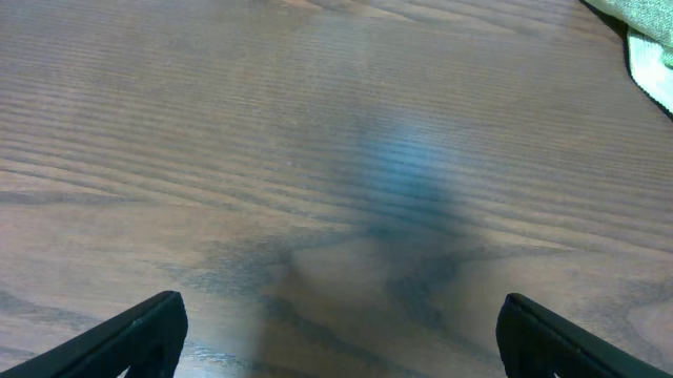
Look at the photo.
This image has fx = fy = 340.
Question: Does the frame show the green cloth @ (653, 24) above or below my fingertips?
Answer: Above

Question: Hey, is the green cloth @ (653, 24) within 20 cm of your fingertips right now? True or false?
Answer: False

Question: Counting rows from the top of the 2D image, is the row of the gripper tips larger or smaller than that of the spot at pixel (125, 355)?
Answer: Smaller

